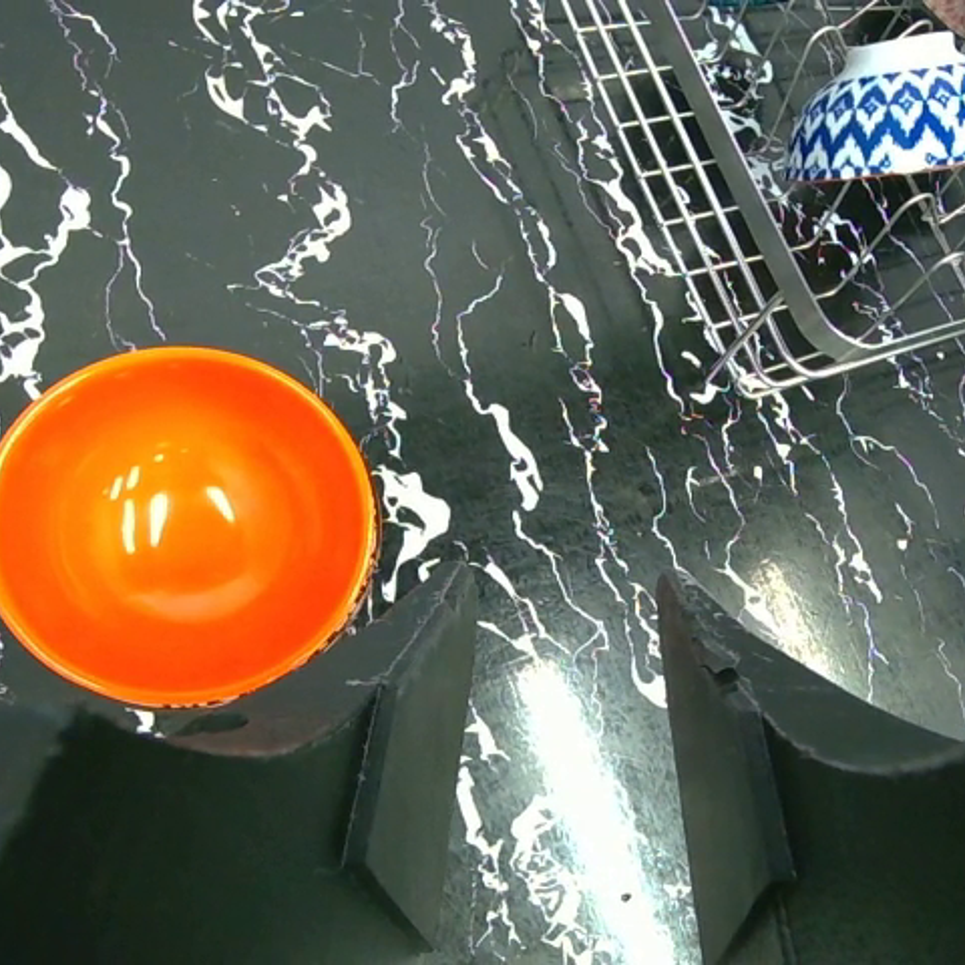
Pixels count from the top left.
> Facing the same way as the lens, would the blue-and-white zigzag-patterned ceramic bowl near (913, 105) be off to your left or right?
Right
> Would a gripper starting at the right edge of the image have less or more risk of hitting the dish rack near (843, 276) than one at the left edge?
More
